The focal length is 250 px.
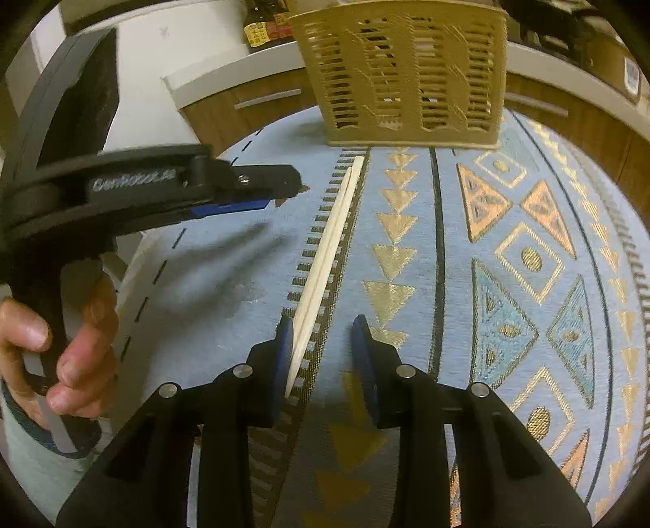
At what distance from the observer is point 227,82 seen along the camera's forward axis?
13.92 inches

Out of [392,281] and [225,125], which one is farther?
[225,125]

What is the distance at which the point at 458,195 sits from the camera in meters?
0.166

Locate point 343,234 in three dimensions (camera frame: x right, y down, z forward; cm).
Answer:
(1.3, -2.1, 17.1)

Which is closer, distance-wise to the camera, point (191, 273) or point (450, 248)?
point (450, 248)

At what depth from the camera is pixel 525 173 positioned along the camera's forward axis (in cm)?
16.3

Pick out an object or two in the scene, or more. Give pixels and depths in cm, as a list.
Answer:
- chopsticks (325, 260): 16.2 cm
- basket (406, 73): 15.5 cm

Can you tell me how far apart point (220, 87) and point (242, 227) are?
0.374 metres

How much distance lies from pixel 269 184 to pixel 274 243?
0.229 ft

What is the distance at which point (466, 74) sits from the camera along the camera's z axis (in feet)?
0.448

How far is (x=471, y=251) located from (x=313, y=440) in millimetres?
142

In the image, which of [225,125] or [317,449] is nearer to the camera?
[317,449]

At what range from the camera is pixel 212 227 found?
8.54 inches

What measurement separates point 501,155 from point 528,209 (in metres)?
0.077

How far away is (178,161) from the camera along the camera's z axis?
0.215 ft

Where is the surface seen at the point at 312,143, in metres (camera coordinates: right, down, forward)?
(-0.014, -0.137, 0.260)

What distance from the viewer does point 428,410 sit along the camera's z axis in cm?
6.0

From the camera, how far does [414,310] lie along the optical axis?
129mm
